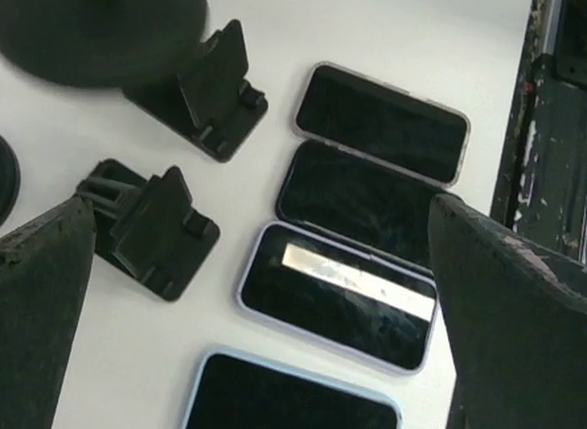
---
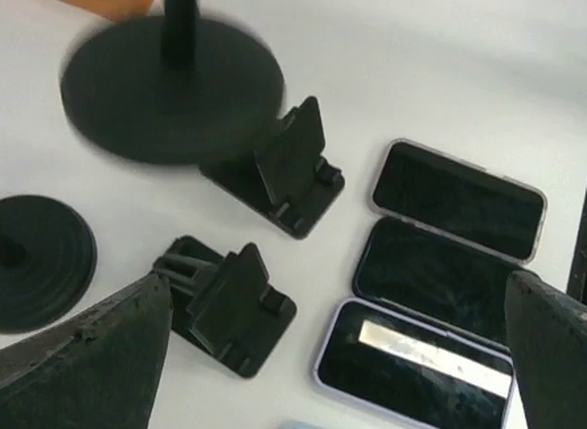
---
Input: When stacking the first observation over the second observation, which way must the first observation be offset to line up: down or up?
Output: Down.
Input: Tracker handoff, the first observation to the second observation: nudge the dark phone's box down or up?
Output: Down.
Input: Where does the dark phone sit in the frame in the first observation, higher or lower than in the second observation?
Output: Higher.
